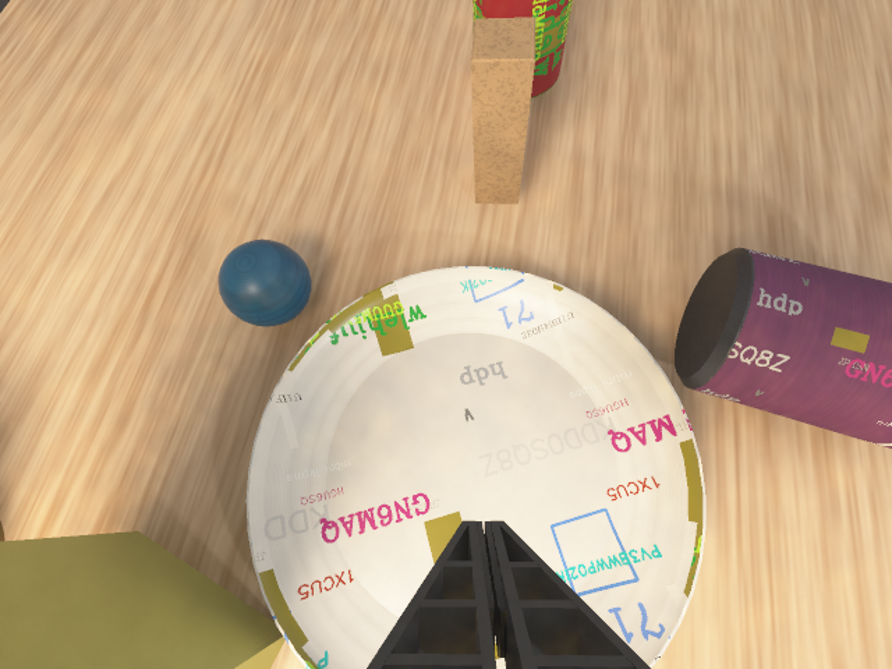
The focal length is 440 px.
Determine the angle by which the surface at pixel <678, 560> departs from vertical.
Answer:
about 48 deg
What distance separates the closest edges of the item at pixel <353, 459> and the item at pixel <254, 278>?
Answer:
about 2 centimetres
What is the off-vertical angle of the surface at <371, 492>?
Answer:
about 90 deg
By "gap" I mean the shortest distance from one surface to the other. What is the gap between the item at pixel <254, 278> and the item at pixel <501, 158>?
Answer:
about 12 centimetres
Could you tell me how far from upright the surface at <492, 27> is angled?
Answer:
about 90 deg
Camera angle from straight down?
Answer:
about 21 deg
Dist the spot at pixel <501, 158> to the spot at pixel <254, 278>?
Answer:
about 16 centimetres
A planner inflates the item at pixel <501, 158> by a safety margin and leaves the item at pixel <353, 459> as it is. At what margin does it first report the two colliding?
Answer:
about 6 centimetres
